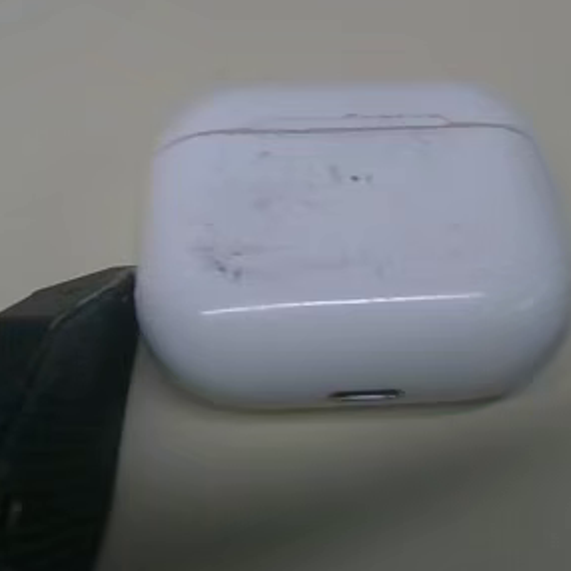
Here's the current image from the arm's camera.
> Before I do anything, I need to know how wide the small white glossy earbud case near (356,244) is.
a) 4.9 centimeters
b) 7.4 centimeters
a
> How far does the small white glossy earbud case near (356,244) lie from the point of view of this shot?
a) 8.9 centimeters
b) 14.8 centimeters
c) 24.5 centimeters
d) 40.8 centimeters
a
